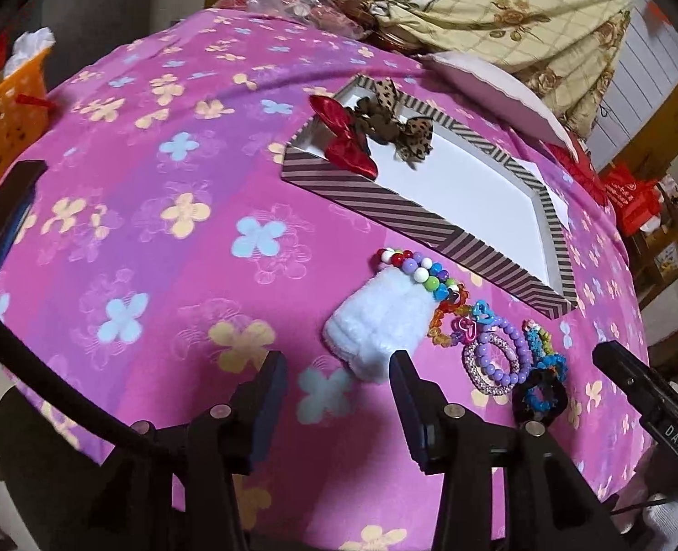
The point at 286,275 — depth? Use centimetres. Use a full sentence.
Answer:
The point at 286,275 has a depth from the camera of 18.9 centimetres.
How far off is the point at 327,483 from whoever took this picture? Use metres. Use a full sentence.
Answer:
The point at 327,483 lies at roughly 0.132 metres from the camera.
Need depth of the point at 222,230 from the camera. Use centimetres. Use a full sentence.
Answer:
Seen from the camera, the point at 222,230 lies at a depth of 19.0 centimetres.
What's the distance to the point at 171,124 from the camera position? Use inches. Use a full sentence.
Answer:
The point at 171,124 is at a depth of 8.8 inches.
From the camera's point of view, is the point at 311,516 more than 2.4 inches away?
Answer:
yes
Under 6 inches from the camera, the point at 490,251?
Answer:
no
